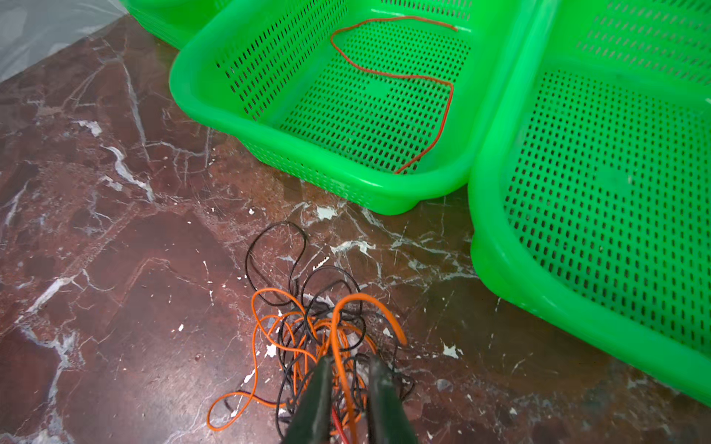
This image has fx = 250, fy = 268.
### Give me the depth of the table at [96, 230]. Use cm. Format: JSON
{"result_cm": 26.3}

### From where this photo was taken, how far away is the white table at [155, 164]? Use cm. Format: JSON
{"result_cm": null}

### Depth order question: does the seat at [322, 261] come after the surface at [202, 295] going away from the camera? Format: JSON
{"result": null}

